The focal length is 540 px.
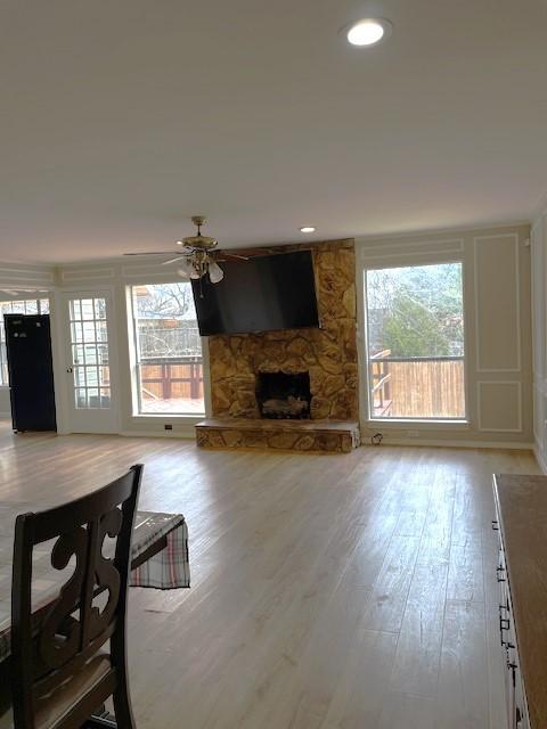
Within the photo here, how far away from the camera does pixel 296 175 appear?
361 cm

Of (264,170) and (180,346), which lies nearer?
(264,170)

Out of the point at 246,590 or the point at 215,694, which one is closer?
the point at 215,694

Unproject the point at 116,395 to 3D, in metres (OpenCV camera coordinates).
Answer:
(-2.27, 0.45, 7.84)

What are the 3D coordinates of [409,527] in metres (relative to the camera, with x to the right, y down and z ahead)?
(0.97, 1.17, 3.88)

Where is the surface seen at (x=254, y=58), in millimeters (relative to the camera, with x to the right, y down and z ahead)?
(-70, -1147, 2031)

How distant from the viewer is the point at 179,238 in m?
5.79

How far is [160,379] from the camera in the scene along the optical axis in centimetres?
775

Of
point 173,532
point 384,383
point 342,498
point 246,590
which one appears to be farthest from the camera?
point 384,383

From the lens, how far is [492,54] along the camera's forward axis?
6.77 feet

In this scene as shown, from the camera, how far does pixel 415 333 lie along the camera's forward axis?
6469mm

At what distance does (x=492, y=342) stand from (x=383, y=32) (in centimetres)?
479

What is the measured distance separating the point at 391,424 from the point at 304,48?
5.12 meters

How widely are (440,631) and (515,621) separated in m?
1.57

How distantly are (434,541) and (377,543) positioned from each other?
1.24ft

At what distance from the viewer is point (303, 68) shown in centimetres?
213

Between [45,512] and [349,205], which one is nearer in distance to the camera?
[45,512]

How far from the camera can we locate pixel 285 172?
11.6ft

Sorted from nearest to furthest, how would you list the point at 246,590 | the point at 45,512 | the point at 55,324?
the point at 45,512
the point at 246,590
the point at 55,324

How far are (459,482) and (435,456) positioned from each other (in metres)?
0.98

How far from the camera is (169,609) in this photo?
291 cm

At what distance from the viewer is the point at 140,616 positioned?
2.85 metres

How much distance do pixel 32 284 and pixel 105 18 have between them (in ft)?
21.1
